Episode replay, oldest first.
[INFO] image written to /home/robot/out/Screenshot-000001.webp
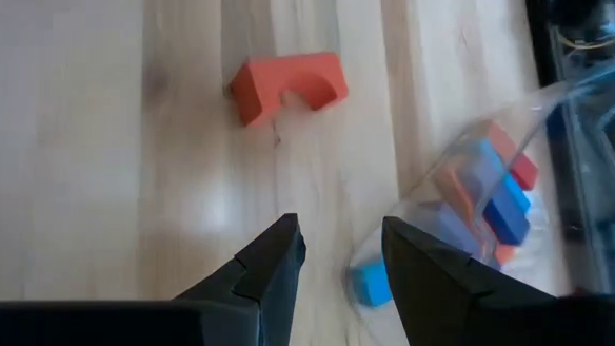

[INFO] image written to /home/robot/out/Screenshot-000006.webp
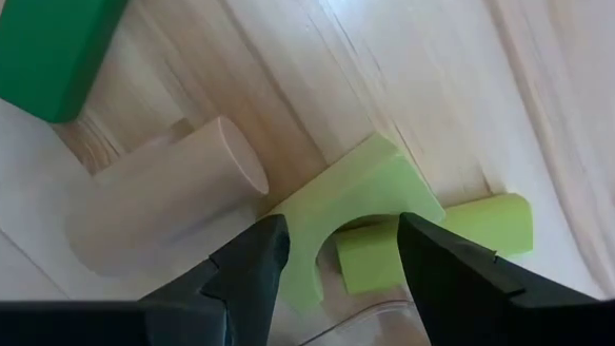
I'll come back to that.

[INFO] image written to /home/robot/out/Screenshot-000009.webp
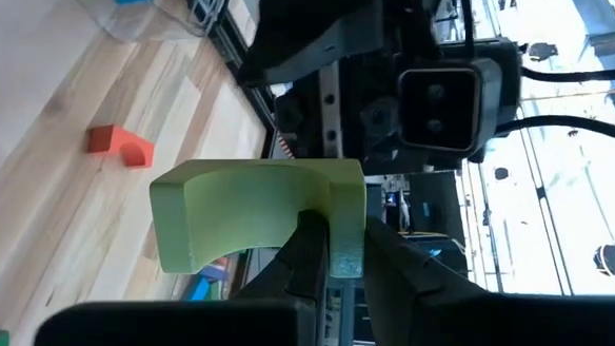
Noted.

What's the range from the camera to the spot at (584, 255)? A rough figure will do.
3182 mm.

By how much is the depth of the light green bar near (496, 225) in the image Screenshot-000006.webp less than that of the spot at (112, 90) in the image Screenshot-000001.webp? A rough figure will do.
46 mm.

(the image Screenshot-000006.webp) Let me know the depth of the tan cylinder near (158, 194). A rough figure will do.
108 mm.

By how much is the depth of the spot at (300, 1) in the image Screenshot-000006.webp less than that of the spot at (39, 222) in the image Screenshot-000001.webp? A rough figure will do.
36 mm.

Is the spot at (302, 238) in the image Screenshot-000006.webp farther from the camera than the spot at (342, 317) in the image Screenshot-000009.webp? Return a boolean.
False

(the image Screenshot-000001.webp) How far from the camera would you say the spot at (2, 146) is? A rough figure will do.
151 mm.

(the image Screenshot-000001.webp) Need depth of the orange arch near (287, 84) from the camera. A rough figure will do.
197 mm.

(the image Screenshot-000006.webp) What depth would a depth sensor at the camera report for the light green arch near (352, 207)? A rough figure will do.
108 mm.

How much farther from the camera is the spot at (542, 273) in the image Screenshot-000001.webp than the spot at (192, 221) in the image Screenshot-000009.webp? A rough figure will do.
204 mm.

